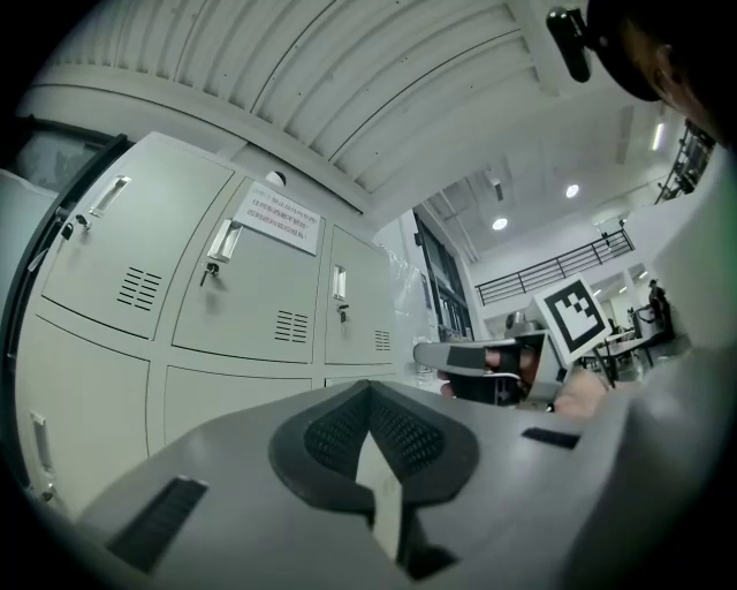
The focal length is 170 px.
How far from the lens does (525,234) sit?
4688 millimetres

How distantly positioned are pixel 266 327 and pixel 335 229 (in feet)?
1.21

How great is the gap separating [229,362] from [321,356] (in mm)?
186

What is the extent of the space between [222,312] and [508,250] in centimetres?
726.0

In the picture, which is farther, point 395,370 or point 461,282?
point 461,282

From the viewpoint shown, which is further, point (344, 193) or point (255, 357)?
point (344, 193)

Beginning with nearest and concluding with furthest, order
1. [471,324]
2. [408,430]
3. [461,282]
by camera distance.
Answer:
[408,430], [471,324], [461,282]

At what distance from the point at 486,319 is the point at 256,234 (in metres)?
6.45

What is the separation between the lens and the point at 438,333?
198.2 centimetres

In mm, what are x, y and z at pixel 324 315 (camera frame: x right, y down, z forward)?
(-103, 47, 409)

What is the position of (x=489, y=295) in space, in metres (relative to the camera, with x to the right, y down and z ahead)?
(4.248, -0.005, 5.330)

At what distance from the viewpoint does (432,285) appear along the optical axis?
3.08m

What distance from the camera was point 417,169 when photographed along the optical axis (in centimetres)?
117.7

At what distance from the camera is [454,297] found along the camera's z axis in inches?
155.55

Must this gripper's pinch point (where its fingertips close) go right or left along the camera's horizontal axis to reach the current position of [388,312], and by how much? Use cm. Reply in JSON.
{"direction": "right", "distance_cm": 6.6}

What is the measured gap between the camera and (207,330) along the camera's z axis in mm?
227

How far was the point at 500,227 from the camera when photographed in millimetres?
4692

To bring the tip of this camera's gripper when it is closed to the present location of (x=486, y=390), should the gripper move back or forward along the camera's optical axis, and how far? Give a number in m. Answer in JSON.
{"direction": "forward", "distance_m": 0.041}

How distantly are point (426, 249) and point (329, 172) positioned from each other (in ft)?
9.09

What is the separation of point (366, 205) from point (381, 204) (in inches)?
6.08

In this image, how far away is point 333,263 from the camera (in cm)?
48.4

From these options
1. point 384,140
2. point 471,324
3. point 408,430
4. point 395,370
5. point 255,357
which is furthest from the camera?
point 471,324

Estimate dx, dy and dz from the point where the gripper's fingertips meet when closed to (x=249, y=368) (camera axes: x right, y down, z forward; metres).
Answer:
(-0.213, 0.073, 0.148)

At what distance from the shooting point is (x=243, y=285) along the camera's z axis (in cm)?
29.4

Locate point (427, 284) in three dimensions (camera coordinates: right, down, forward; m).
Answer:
(0.792, -0.153, 2.215)

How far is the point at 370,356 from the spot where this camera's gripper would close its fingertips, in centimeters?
38.1

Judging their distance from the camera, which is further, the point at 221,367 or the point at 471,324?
the point at 471,324
